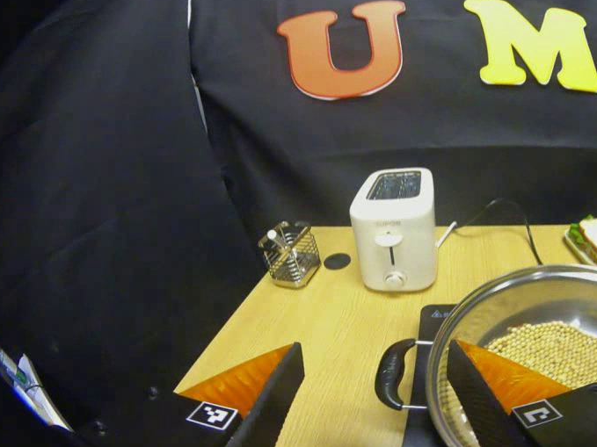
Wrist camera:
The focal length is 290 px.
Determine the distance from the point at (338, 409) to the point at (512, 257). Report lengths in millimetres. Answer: roughly 405 mm
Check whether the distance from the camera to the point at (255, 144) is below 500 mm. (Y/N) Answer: N
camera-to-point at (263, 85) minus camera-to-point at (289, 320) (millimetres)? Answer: roughly 192 mm
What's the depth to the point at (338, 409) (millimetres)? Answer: roughly 247 mm
